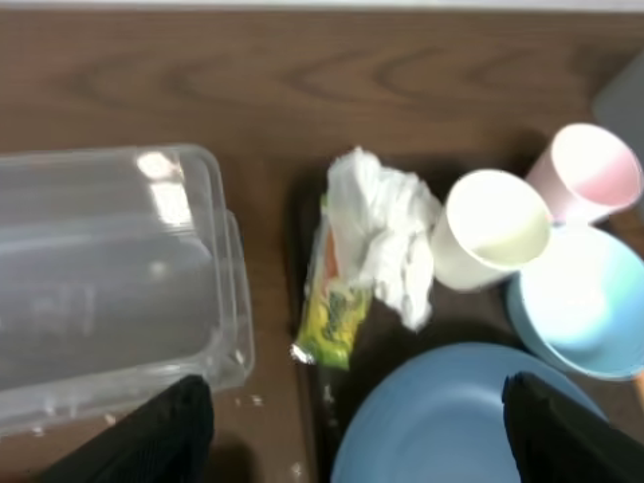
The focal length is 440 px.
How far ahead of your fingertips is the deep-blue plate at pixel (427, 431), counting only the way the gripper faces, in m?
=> 0.151m more.
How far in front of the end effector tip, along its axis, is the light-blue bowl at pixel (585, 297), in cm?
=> 24.6cm forward.
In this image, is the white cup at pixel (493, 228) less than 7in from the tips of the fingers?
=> no
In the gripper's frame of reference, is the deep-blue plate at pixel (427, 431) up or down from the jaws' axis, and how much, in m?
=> In the end effector's frame, the vertical correction needed to align with the deep-blue plate at pixel (427, 431) is 0.187m down.
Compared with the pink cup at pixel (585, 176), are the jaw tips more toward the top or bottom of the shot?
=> The jaw tips are nearer the bottom of the shot than the pink cup at pixel (585, 176).
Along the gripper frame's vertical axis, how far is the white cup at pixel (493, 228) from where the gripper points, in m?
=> For the arm to point straight at the white cup at pixel (493, 228), its up/down shift in the gripper's own frame is 0.065m down.
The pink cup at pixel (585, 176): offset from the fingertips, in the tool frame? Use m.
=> The TCP reaches the pink cup at pixel (585, 176) after a tool-frame translation of 0.197m to the right, 0.040m down and 0.286m forward.
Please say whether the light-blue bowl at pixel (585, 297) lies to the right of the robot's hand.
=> yes
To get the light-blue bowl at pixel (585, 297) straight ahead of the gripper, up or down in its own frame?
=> To aim directly at the light-blue bowl at pixel (585, 297), the end effector must shift, in its own frame, down.
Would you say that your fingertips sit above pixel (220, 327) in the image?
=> No.
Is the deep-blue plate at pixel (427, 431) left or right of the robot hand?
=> Should be right.
